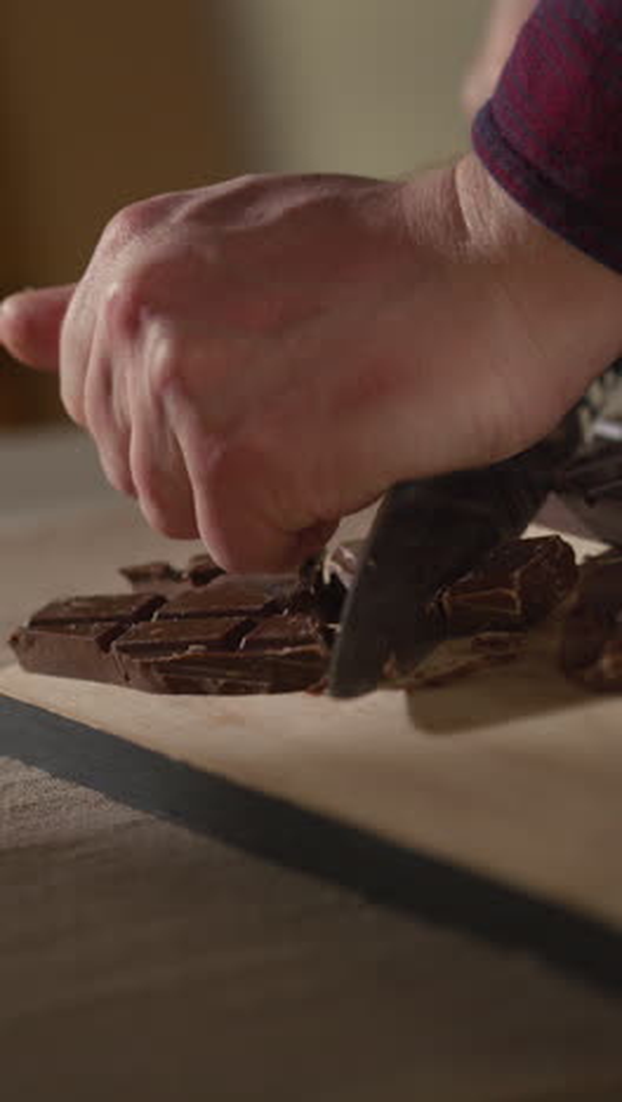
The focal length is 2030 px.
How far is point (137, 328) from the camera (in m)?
0.60
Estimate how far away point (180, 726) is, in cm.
58.7
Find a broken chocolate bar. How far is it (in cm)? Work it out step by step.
Position in the image: (180, 641)
Opposite edges: (12, 639), (323, 641)
Span in pixels = √((323 − 12)² + (641 − 639)²) = 311 px
Physical span ≈ 9.5 cm
Distance = focal length × physical span ÷ span in pixels = 2030 × 9.5 ÷ 311 = 62.0 cm
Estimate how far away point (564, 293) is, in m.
0.56
